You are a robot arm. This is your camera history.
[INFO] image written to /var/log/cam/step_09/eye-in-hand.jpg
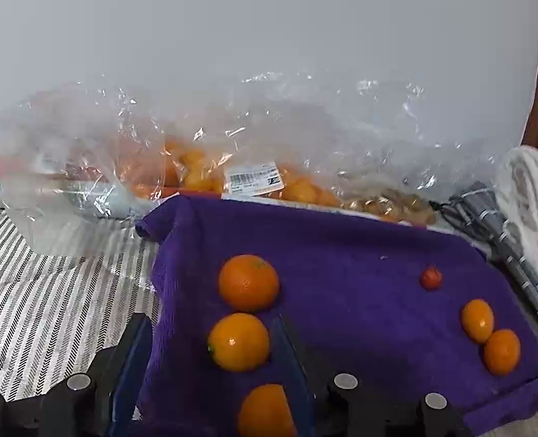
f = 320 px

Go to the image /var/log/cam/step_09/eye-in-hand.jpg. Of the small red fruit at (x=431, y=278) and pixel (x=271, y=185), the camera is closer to the small red fruit at (x=431, y=278).
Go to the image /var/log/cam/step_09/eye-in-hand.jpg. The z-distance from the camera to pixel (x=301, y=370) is 0.08 metres.
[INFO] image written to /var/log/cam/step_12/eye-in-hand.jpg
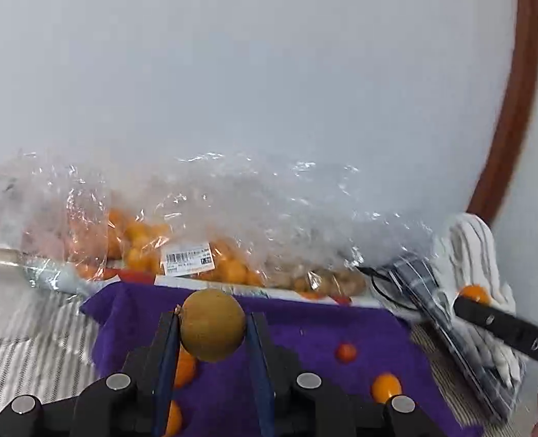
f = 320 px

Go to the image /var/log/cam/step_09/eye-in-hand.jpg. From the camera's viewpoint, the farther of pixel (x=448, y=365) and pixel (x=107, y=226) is pixel (x=107, y=226).
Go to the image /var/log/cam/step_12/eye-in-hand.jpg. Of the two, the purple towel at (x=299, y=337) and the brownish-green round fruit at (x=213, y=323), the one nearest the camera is the brownish-green round fruit.
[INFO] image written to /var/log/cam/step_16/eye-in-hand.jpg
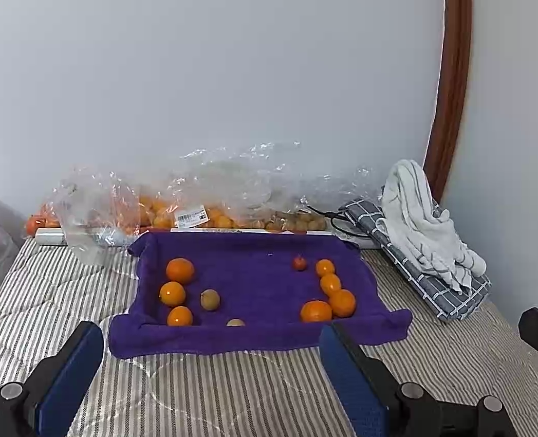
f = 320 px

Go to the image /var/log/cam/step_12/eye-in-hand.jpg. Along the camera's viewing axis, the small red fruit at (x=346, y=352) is 0.32 metres out.
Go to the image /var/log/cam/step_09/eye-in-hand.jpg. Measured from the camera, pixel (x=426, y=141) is 0.38 metres away.
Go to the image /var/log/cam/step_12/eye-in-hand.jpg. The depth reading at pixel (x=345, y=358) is 0.31 metres.
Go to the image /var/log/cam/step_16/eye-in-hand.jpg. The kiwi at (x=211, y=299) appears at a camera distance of 0.40 metres.
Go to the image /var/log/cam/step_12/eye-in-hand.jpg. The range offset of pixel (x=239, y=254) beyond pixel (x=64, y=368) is 0.18 metres.
